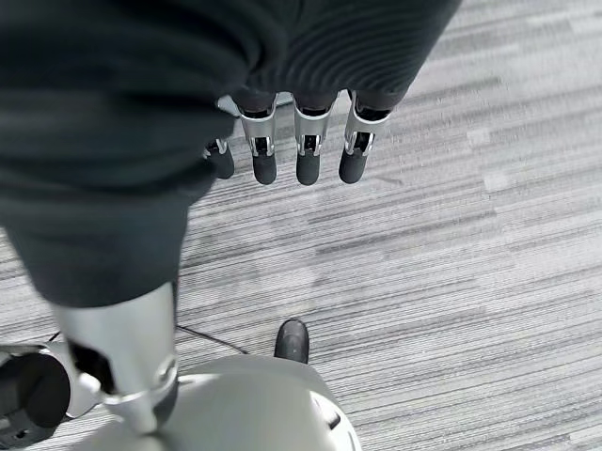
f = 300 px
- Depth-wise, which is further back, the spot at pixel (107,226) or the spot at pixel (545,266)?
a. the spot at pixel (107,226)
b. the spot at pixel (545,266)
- b. the spot at pixel (545,266)
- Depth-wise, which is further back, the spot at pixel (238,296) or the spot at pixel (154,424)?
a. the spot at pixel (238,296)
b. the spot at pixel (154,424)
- a. the spot at pixel (238,296)
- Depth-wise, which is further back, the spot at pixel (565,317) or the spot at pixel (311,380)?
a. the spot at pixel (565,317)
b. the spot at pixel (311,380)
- a. the spot at pixel (565,317)
